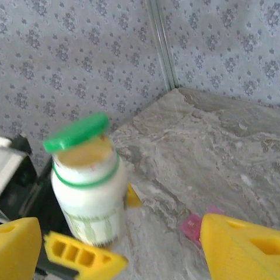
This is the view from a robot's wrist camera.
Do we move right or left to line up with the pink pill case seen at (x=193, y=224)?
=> right
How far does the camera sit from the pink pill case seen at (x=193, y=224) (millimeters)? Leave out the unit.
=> 409
